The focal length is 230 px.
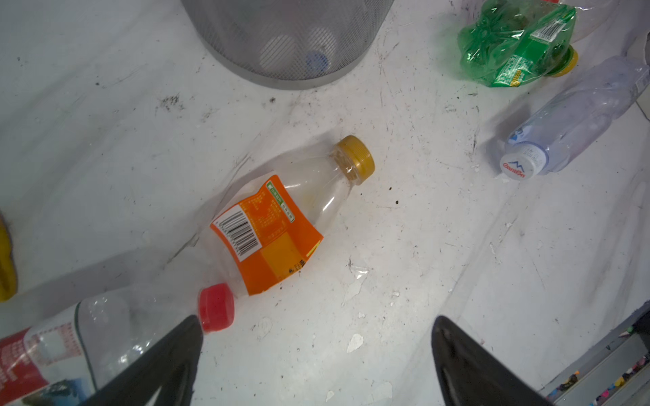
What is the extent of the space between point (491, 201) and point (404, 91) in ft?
0.49

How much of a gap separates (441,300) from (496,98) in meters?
0.23

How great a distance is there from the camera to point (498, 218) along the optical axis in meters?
0.25

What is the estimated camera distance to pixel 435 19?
28.2cm

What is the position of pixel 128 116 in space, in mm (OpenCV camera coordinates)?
(-183, -74, 219)

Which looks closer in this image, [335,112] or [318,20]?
[318,20]

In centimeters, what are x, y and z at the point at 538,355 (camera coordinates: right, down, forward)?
(22.1, 14.7, 22.9)

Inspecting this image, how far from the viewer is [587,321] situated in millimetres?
242

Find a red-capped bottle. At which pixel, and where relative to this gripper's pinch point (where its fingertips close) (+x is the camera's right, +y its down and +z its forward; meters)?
(105, 334), offset (-0.145, 0.036, 0.062)

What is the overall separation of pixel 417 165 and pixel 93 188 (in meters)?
0.31

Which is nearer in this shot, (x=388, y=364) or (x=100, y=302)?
(x=100, y=302)

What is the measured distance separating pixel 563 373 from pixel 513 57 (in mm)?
316

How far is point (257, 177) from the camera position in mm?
225

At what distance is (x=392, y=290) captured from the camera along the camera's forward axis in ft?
0.73

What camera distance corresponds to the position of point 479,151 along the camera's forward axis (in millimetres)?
260

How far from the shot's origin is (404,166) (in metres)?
0.24

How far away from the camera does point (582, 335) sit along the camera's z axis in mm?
239

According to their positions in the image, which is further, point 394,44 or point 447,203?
point 394,44
